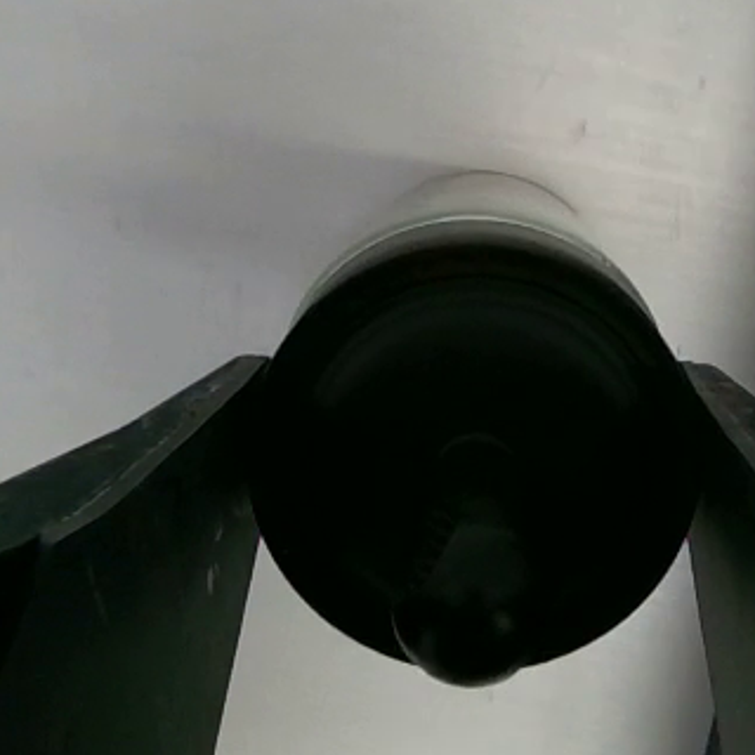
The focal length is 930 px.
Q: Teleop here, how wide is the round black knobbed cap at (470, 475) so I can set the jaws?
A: 6 cm.
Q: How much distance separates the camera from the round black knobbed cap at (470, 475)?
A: 11 cm.
